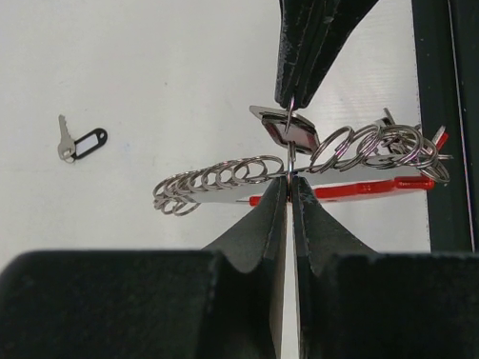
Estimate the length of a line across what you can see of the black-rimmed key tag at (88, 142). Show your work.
Actual span ≈ 4.1 cm
Endpoints: (75, 151), (106, 132)
Span in the image = √((106 − 75)² + (151 − 132)²) = 36 px
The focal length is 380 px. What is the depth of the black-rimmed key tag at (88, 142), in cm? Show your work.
Distance from the camera = focal length × actual span / span in the image = 380 × 4.1 / 36 = 43.3 cm
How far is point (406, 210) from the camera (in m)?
0.33
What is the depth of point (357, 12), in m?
0.10
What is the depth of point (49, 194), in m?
0.41
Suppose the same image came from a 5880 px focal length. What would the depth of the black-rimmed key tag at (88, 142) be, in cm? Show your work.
Distance from the camera = focal length × actual span / span in the image = 5880 × 4.1 / 36 = 669.7 cm
